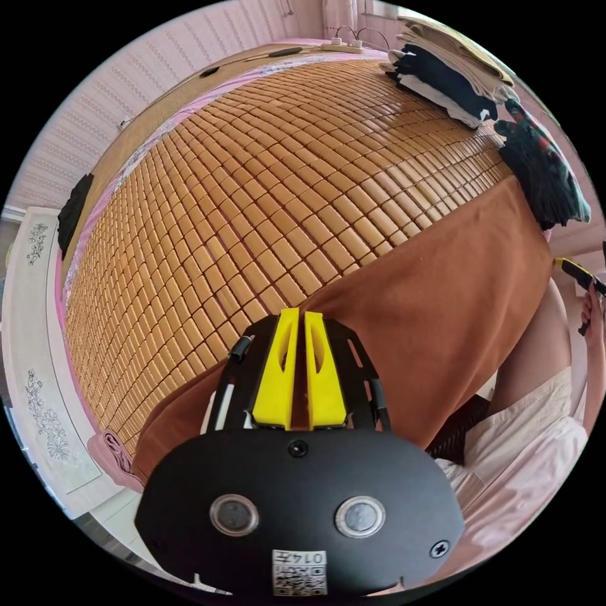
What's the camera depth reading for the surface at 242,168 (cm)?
~23.6 cm

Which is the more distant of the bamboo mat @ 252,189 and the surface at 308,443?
The bamboo mat @ 252,189

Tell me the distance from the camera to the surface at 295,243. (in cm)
~22.5 cm

